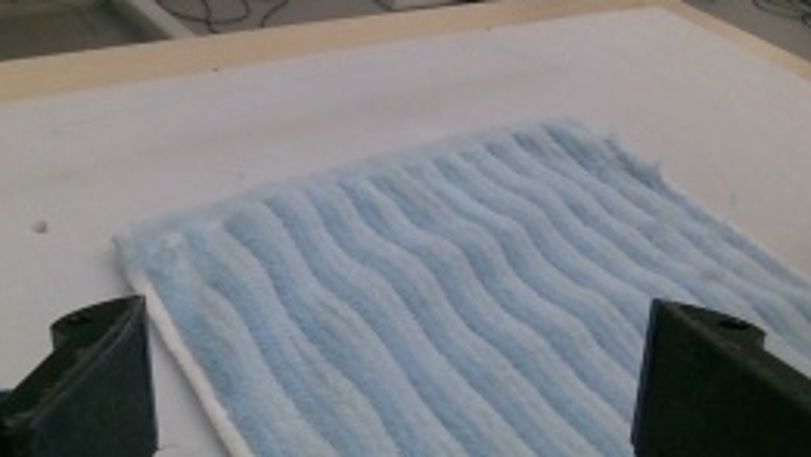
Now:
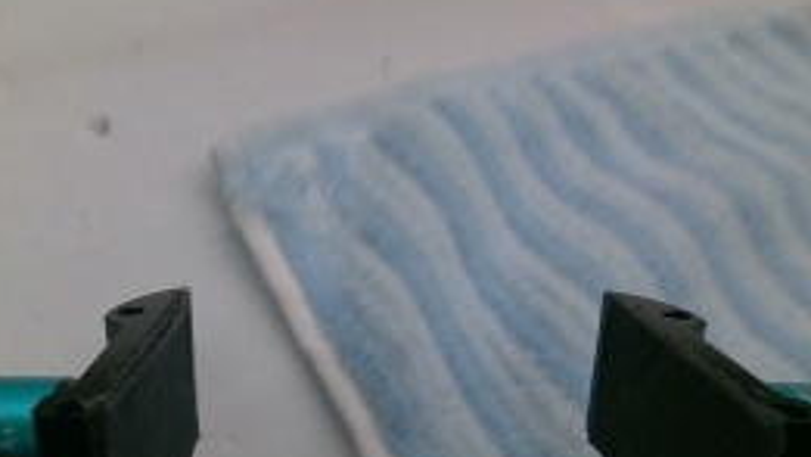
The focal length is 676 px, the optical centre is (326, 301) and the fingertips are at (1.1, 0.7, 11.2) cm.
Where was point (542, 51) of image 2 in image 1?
[349, 162]
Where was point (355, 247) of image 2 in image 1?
[206, 290]
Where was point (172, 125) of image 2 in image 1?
[88, 224]
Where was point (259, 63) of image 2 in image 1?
[149, 180]
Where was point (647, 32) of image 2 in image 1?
[426, 146]
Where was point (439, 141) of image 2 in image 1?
[266, 224]
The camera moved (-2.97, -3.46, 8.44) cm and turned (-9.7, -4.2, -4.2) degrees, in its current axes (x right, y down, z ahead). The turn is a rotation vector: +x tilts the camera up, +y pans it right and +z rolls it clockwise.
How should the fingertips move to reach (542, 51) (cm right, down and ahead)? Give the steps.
In image 1: (349, 162)
Lens distortion: small
Corrected for the turn = (349, 162) rotated by (9.7, 4.2, 4.2) degrees = (416, 40)
Shift in x = 416 - 542 = -126 px
Pixels from centre = 416 - 326 = 90 px
Depth = (focal length * move right - pixels from centre * move ahead) / shift = (676 * (-2.97) - 90 * 8.44) / (-126) = (-2007.72 - 759.6) / (-126) = -2767.32 / (-126) = 22.0 cm
Right of the camera = (x - centre x) * depth / focal length = (542 - 326) * 22.0 / 676 = 7.0 cm
Down from the camera = (y - centre y) * depth / focal length = (51 - 301) * 22.0 / 676 = -8.1 cm
Offset = (right, down, depth) - fingertips = (7.0, -8.1, 22.0) - (1.1, 0.7, 11.2) = (5.9, -8.8, 10.8) cm
Between the fingers? no
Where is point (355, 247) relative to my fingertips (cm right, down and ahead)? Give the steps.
In image 1: (206, 290)
Lens distortion: small
Corrected for the turn = (206, 290) rotated by (9.7, 4.2, 4.2) degrees = (260, 168)
Shift in x = 260 - 355 = -95 px
Pixels from centre = 260 - 326 = -66 px
Depth = (focal length * move right - pixels from centre * move ahead) / shift = (676 * (-2.97) - (-66) * 8.44) / (-95) = (-2007.72 - (-557.04)) / (-95) = -1450.68 / (-95) = 15.3 cm
Right of the camera = (x - centre x) * depth / focal length = (355 - 326) * 15.3 / 676 = 0.7 cm
Down from the camera = (y - centre y) * depth / focal length = (247 - 301) * 15.3 / 676 = -1.2 cm
Offset = (right, down, depth) - fingertips = (0.7, -1.2, 15.3) - (1.1, 0.7, 11.2) = (-0.4, -1.9, 4.1) cm
Between the fingers? no
